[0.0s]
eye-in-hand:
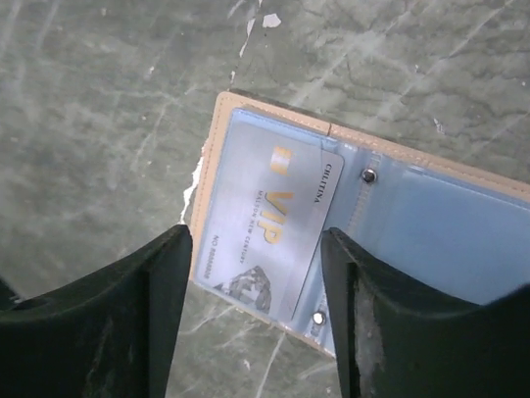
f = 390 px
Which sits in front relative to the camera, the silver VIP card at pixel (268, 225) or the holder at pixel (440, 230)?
The holder
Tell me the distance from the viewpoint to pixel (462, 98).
14.3 centimeters
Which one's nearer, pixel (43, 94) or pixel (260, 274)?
Pixel (260, 274)
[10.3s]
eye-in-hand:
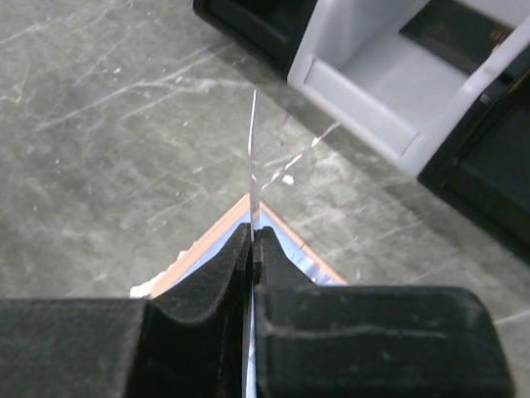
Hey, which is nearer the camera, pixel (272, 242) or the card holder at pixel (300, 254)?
Pixel (272, 242)
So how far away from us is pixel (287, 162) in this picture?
30.0 centimeters
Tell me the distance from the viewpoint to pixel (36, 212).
32.8 centimeters
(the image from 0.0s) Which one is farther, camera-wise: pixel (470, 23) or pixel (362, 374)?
Pixel (470, 23)
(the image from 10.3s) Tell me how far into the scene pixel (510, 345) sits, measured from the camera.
23.2 centimeters
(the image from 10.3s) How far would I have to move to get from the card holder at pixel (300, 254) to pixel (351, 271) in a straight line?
3.7 centimeters
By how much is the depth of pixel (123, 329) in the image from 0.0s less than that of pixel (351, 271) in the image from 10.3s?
18.0 centimeters
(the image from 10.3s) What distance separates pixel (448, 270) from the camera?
25.2 centimeters
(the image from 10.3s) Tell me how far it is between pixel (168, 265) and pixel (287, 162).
11.9 centimeters
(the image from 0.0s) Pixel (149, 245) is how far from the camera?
12.0 centimeters
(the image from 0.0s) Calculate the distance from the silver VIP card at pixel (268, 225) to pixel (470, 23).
11.4 centimeters
